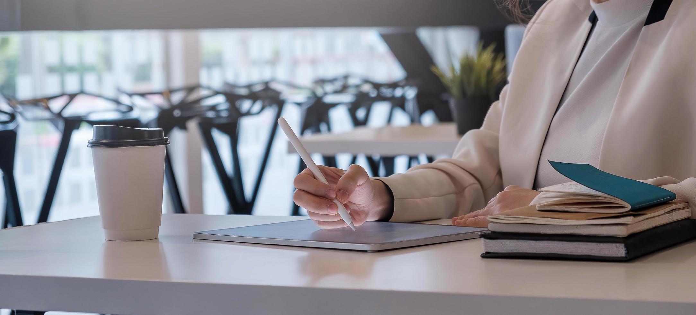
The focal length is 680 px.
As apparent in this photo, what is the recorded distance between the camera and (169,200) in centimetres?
451

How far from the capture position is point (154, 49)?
172 inches

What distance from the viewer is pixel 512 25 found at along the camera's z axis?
3.30 m

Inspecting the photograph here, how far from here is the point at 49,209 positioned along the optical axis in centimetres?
257

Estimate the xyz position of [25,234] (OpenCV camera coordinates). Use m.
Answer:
(-0.41, 0.10, 0.87)

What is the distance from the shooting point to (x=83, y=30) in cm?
320

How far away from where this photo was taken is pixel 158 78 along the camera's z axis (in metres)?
4.45

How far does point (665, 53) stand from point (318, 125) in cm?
290

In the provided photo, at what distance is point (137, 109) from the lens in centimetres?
298

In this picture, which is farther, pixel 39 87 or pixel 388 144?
pixel 39 87

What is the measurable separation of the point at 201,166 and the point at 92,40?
1.06 metres

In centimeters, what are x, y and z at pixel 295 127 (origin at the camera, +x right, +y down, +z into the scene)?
(-44, -25, 566)

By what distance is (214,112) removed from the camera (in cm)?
306

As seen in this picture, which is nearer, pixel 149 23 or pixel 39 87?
pixel 149 23

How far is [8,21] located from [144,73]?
46.3 inches

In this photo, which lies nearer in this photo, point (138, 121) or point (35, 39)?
point (138, 121)

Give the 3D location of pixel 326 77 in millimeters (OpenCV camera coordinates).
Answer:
(-179, -674, 5738)

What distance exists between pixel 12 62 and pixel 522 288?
3.79 m

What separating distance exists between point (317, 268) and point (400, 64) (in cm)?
462

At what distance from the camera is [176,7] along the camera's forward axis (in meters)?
3.23

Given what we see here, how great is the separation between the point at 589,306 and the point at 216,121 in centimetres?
269

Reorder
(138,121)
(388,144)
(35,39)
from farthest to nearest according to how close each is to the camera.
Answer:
(35,39), (138,121), (388,144)

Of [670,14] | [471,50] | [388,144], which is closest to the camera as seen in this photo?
[670,14]
